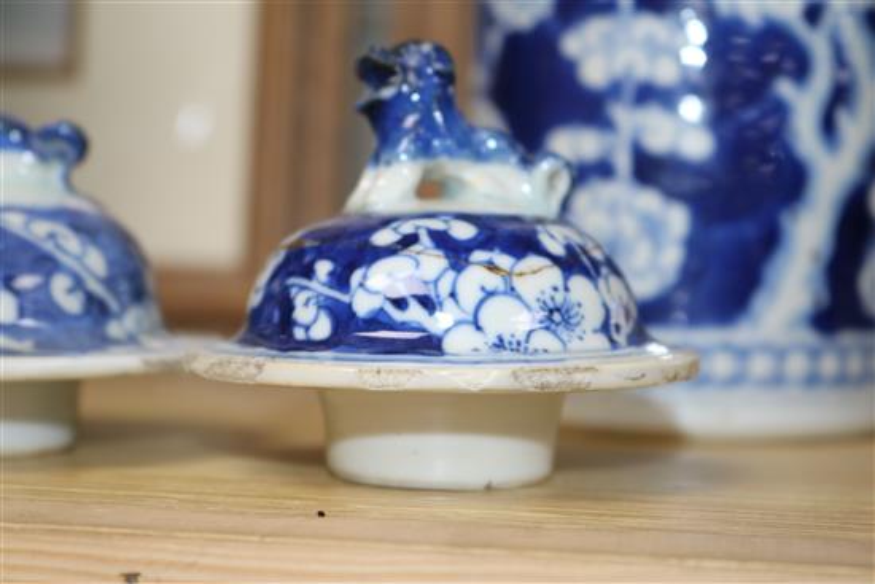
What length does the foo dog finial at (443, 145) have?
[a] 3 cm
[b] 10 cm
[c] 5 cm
c
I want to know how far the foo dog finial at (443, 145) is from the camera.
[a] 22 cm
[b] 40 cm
b
